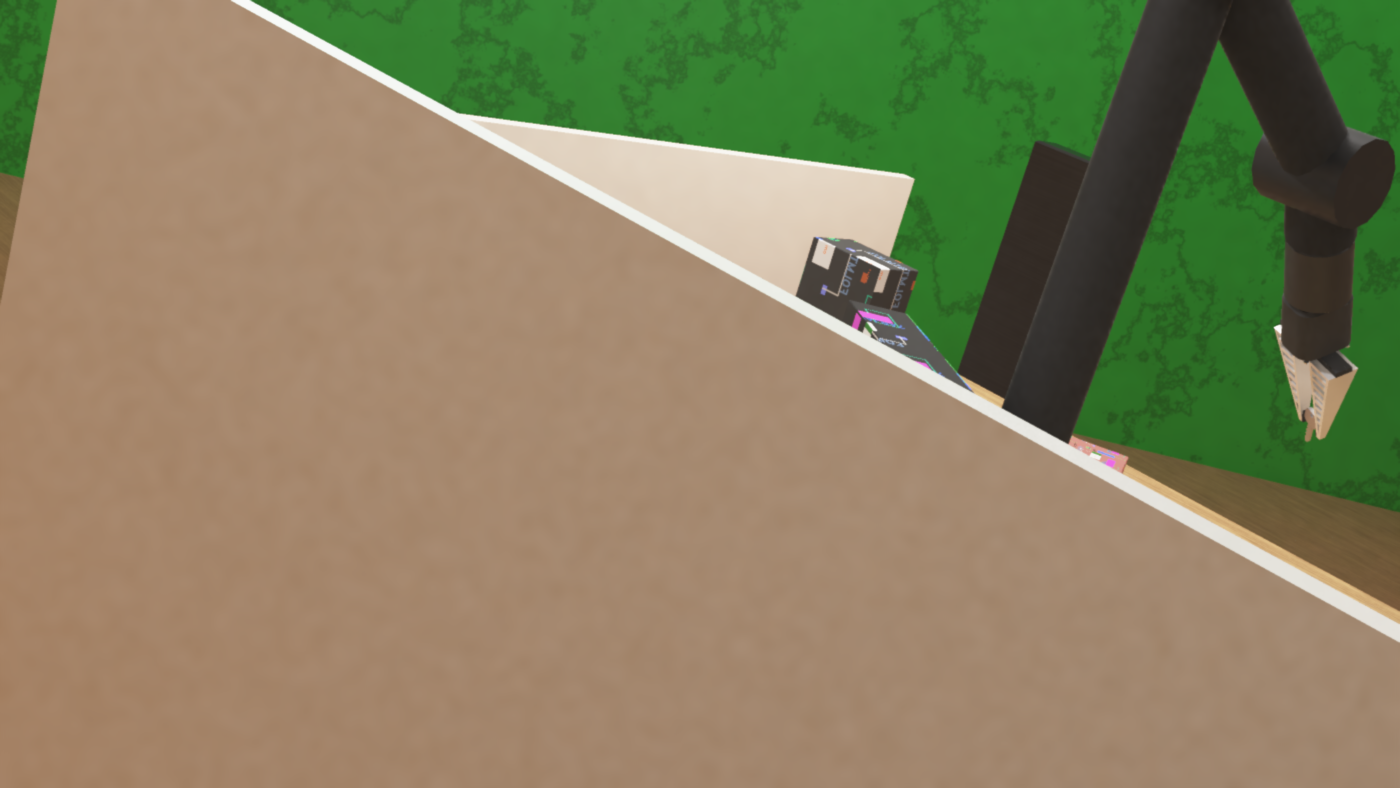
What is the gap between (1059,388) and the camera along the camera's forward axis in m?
1.531

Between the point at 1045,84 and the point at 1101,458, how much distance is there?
9.756ft

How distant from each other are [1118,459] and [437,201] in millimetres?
1079

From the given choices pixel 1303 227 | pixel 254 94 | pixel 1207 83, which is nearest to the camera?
pixel 254 94

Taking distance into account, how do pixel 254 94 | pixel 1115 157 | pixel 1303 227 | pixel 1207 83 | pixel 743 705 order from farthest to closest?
pixel 1207 83 > pixel 1303 227 > pixel 1115 157 > pixel 254 94 > pixel 743 705

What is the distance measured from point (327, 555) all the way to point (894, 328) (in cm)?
61.7

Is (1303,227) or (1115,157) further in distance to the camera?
(1303,227)

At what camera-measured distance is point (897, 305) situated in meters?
2.071

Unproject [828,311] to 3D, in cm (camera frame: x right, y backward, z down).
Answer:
(13.8, -207.6, -8.9)

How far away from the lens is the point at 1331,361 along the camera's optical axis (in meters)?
1.736

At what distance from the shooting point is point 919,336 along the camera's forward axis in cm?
167.5

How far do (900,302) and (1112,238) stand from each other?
0.586 m

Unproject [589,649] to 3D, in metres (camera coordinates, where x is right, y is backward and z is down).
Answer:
(-0.060, -1.051, 0.139)

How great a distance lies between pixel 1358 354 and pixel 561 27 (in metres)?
2.299

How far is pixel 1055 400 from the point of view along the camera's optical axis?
153.4cm

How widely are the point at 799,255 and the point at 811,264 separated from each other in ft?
1.101

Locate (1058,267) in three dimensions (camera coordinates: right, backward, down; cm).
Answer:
(28.3, -152.5, -10.0)

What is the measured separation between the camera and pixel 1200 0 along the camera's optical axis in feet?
4.745

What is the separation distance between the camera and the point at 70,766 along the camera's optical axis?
4.963 ft

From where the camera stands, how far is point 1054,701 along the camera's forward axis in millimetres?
824

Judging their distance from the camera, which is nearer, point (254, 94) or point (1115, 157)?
point (254, 94)

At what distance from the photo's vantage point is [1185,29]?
1.453 meters

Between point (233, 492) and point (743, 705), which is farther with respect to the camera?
point (233, 492)
